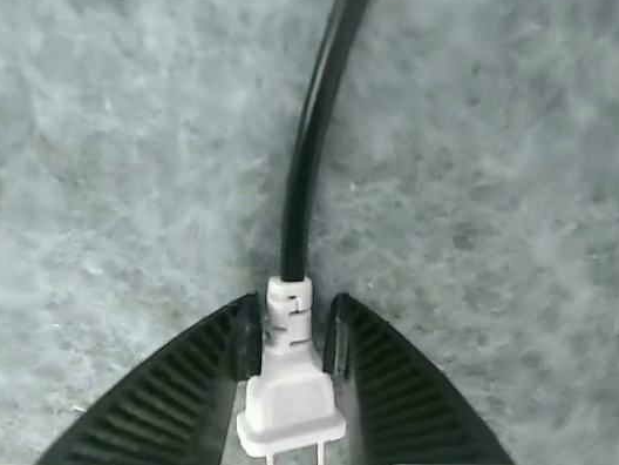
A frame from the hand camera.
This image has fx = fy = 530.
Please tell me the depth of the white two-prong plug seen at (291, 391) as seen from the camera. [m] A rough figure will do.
approx. 0.12 m
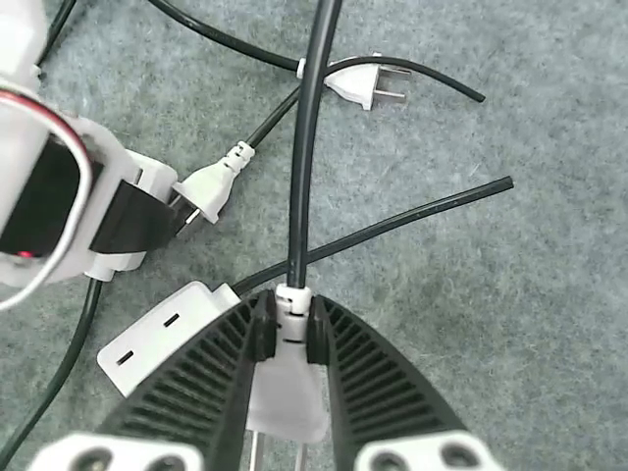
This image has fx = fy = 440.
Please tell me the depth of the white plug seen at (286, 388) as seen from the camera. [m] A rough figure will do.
approx. 0.13 m
